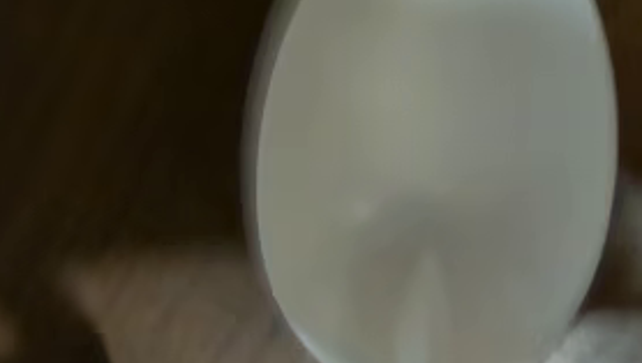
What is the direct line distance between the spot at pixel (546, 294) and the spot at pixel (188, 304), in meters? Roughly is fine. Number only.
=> 0.04
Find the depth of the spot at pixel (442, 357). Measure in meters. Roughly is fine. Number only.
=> 0.08
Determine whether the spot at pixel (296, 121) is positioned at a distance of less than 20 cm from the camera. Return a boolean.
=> True
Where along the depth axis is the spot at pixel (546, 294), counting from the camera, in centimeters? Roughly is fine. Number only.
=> 8
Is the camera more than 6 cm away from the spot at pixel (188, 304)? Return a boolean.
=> True
